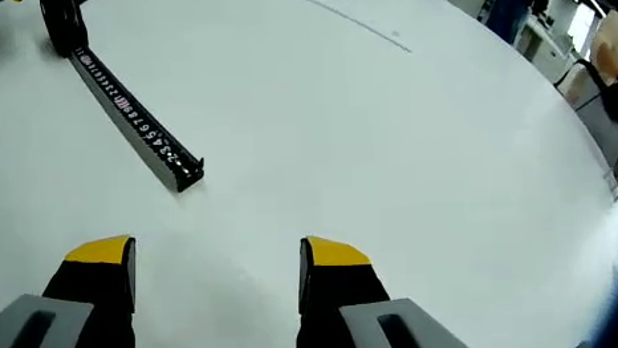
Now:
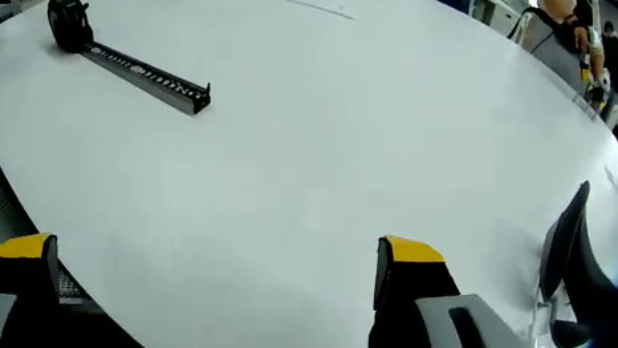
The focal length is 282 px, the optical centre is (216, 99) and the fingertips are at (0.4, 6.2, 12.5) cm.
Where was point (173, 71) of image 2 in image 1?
[163, 121]
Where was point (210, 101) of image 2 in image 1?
[202, 176]
